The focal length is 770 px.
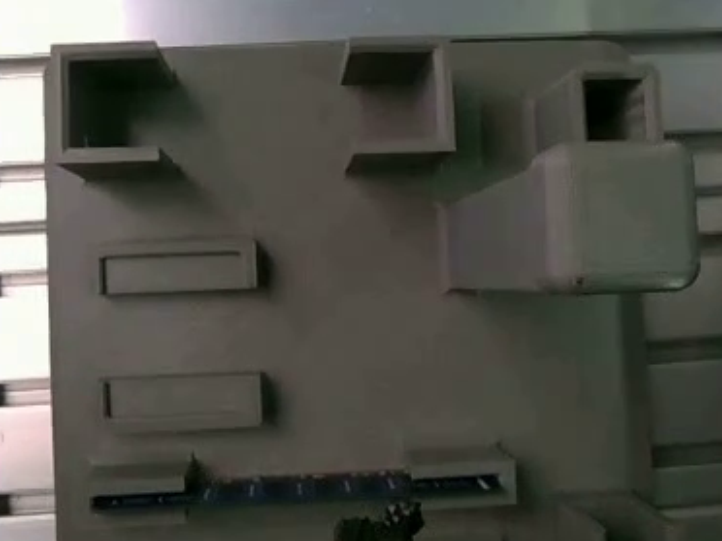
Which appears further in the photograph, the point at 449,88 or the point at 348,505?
the point at 348,505

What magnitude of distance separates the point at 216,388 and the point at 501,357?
0.341ft

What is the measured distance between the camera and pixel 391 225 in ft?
0.922

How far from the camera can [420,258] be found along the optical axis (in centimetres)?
28.2

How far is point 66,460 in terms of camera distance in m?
0.270

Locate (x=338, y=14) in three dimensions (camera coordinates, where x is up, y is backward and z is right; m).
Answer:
(0.096, -0.286, -0.008)

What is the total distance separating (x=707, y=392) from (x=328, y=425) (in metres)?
0.146

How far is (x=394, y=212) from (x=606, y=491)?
0.130 meters

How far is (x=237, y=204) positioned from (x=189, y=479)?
0.097 m

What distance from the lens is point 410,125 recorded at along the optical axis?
280 mm

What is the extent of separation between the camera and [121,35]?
0.279 metres

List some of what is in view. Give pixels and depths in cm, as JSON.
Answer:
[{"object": "grey fixture", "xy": [350, 301], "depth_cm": 28.0}]

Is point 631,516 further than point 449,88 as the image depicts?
Yes

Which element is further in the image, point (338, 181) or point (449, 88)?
point (338, 181)

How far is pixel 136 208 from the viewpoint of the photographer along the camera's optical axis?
10.73 inches

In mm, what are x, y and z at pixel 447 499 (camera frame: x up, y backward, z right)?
(-76, -257, 28)

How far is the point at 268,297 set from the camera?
277 millimetres

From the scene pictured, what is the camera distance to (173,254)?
26.3 centimetres
